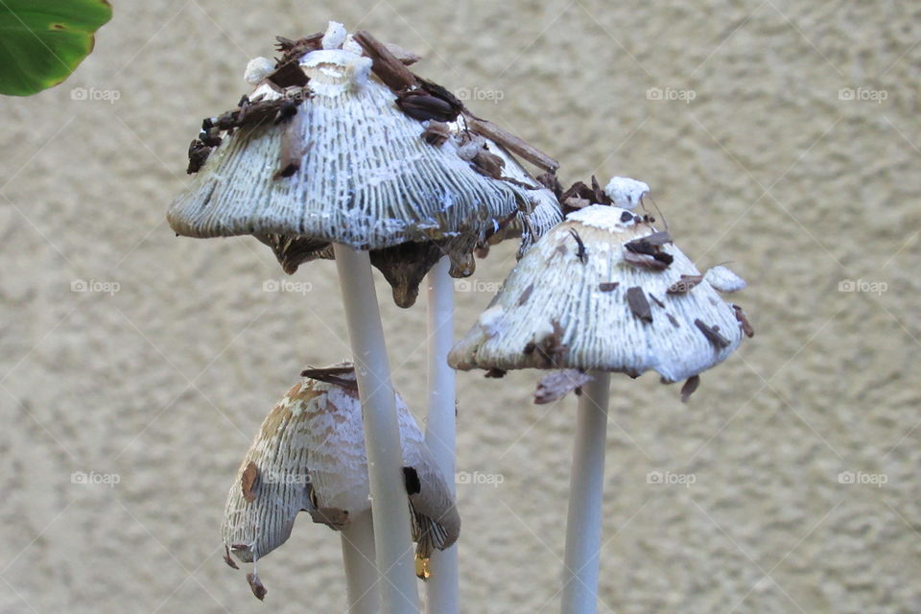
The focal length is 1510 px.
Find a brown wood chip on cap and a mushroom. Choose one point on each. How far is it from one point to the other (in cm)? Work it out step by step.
Brown wood chip on cap: pixel (510, 142), depth ≈ 25.5 cm
Mushroom: pixel (341, 169), depth ≈ 21.8 cm
Difference in the image plane ≈ 2.7 cm
Depth difference = 25.5 - 21.8 = 3.7 cm
Distance = √(difference in the image plane² + depth difference²) = √(2.7² + 3.7²) = 4.6 cm
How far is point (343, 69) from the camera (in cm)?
23.0
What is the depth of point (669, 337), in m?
0.22
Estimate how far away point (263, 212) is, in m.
0.21
